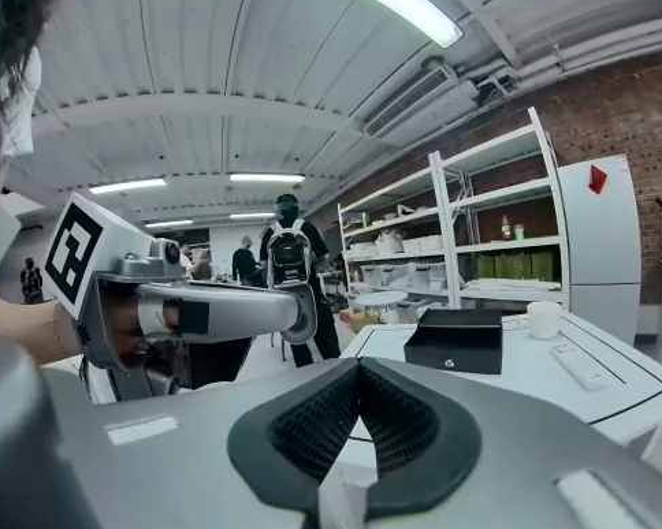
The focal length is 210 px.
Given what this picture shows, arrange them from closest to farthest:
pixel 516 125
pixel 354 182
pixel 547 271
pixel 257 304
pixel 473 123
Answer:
pixel 257 304 < pixel 547 271 < pixel 516 125 < pixel 473 123 < pixel 354 182

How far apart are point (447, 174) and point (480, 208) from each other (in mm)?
571

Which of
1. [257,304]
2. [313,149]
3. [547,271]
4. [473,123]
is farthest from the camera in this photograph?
[313,149]

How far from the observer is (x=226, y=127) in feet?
7.699

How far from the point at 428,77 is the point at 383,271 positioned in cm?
231.2

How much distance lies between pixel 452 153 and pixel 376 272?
6.365 ft

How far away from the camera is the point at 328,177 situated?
4.602 meters

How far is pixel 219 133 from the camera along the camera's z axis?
2.431m

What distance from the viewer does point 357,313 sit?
3196 millimetres

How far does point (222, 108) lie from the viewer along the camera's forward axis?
1.804 metres

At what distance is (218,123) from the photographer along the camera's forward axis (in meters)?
2.229

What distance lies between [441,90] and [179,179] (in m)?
4.432

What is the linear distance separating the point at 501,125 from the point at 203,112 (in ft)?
10.865

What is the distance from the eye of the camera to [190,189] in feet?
13.016

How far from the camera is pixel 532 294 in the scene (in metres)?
1.168

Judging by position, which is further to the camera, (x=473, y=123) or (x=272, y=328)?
(x=473, y=123)

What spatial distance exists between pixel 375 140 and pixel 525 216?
101.72 inches

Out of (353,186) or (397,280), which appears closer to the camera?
(397,280)

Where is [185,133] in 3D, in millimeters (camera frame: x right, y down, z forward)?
(-2012, -1709, 2232)

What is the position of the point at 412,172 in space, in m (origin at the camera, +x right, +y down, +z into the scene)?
(1.237, -1.424, 2.854)

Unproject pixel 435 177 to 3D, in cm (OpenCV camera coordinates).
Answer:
(105.0, -89.4, 182.4)

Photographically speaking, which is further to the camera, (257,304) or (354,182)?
(354,182)

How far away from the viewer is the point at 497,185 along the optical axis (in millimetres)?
1771
